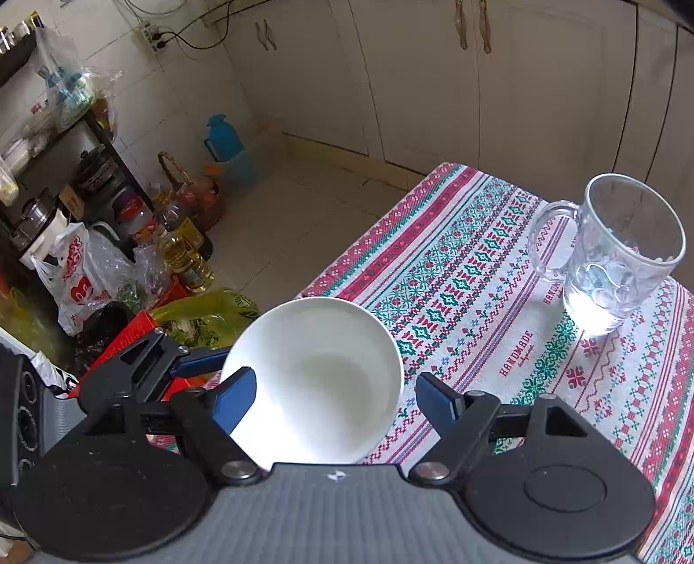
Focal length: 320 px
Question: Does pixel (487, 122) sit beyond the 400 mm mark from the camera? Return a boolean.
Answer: true

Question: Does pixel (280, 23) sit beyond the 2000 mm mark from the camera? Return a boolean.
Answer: false

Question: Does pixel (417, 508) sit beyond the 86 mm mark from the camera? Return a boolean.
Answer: false

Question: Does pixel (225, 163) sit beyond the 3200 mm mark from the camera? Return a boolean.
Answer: false

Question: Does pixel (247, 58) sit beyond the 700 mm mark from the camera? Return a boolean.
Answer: true

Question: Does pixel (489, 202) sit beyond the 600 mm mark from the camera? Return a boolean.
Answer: false

